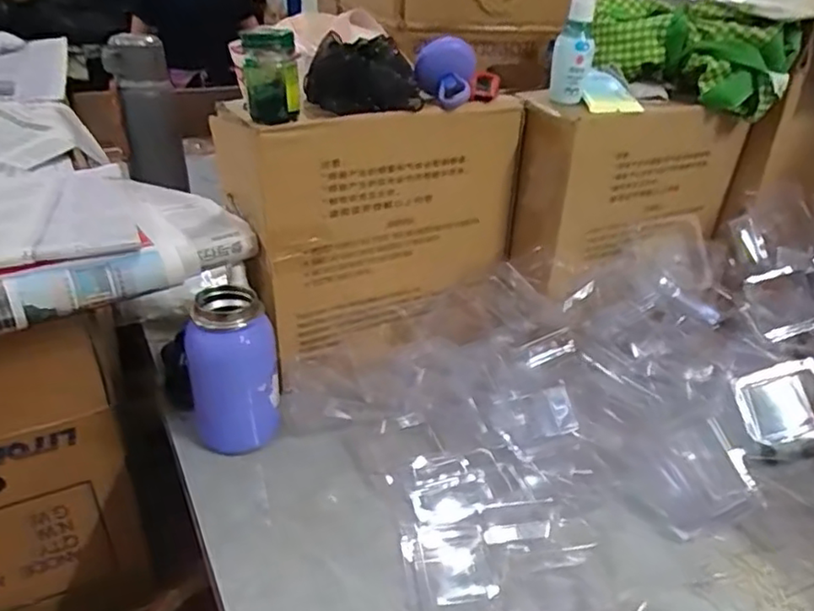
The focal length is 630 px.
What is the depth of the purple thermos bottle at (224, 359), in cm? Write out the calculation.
Endpoints: (220, 285), (248, 452)
Physical span ≈ 15.1 cm
Span in the image = √((248 - 220)² + (452 - 285)²) = 169 px
Depth = focal length · physical span / span in the image = 630 · 15.1 / 169 = 56.3 cm
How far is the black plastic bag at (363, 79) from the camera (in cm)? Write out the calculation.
Endpoints: (303, 90), (420, 90)
Physical span ≈ 10.6 cm
Span in the image = 420 - 303 = 117 px
Depth = focal length · physical span / span in the image = 630 · 10.6 / 117 = 57.1 cm
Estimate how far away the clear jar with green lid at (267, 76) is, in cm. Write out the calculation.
Endpoints: (264, 27), (275, 124)
Physical span ≈ 8.1 cm
Span in the image = √((275 - 264)² + (124 - 27)²) = 98 px
Depth = focal length · physical span / span in the image = 630 · 8.1 / 98 = 52.1 cm
